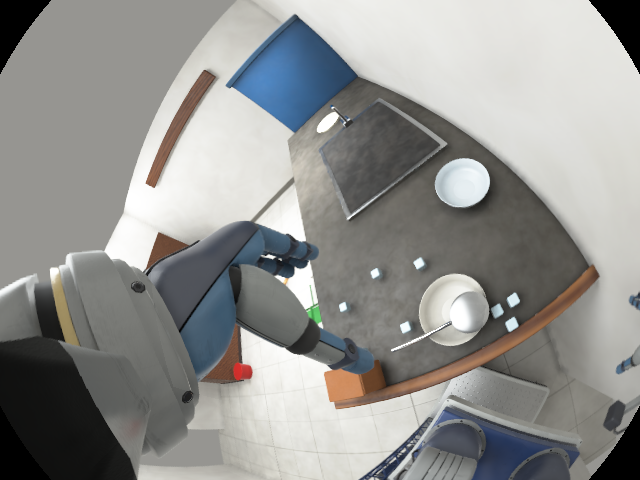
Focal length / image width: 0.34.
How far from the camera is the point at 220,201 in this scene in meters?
3.168

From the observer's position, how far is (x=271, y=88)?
1380 millimetres

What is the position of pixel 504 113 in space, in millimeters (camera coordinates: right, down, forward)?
(447, -307, 325)

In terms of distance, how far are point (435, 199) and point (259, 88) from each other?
1.528 metres

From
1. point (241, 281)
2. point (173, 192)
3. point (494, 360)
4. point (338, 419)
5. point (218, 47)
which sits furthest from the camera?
point (173, 192)

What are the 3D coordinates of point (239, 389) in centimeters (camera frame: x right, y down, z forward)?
(-105.6, 196.1, 224.3)

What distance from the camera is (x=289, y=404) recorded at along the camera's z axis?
5.444ft

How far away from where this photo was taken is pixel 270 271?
0.571ft

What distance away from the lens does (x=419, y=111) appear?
0.819 metres

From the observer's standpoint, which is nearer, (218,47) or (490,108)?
(490,108)

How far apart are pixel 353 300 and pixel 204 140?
109.00 inches

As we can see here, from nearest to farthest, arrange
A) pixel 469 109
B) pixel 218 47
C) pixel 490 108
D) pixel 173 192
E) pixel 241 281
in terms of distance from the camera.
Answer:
1. pixel 241 281
2. pixel 490 108
3. pixel 469 109
4. pixel 218 47
5. pixel 173 192

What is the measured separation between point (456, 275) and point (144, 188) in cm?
387.1

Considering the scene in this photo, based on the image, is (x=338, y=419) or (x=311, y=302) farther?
(x=311, y=302)

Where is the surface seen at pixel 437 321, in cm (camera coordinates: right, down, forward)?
(31.0, 21.5, 48.7)

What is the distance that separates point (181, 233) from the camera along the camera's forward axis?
3459mm

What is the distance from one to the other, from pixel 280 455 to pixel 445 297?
2.366 m

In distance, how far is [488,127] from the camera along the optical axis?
1.460ft

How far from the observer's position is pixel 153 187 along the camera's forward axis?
2557 mm

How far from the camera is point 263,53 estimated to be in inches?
45.05

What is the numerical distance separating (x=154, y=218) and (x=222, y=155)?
1.826 meters

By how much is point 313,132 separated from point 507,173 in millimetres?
1323

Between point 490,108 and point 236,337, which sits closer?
point 490,108
